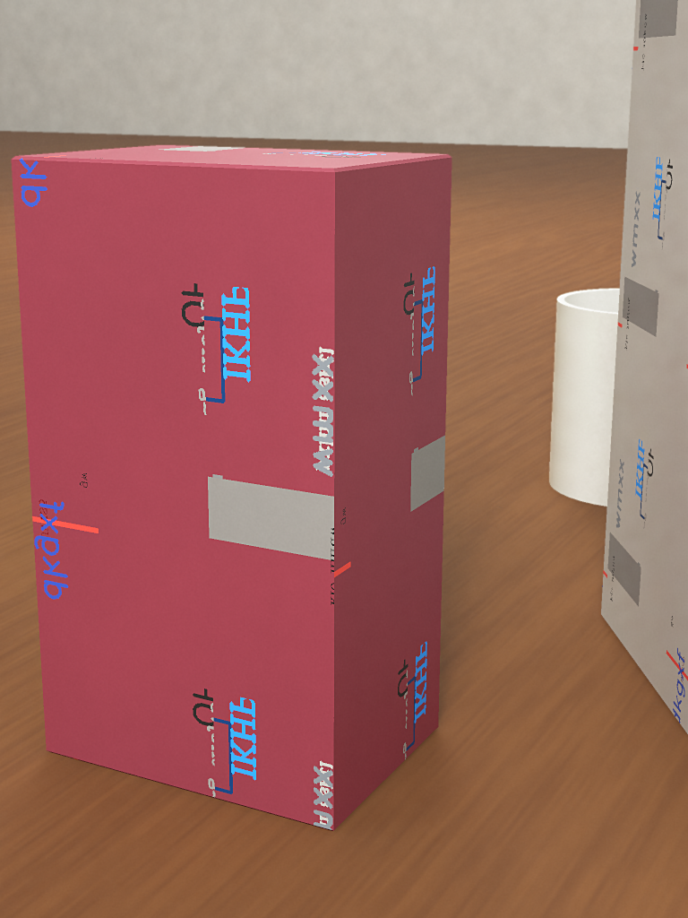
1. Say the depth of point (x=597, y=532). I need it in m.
0.583
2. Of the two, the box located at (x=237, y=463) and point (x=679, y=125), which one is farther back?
point (x=679, y=125)
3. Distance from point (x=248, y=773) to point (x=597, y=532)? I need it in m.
0.264
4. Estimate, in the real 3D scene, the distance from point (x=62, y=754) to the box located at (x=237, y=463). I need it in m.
0.110
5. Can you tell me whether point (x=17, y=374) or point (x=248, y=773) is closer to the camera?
point (x=248, y=773)
